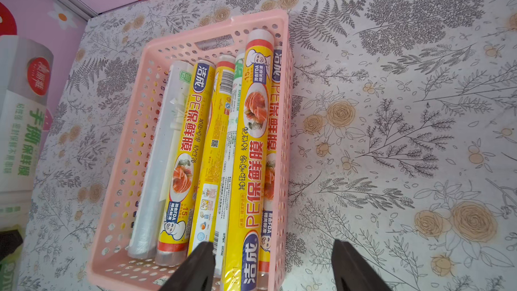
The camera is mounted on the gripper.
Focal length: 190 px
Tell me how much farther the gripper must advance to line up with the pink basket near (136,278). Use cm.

8.3

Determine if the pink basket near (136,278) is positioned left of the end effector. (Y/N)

Y

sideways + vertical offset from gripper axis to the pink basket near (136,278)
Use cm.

left by 17.0, down by 15.7

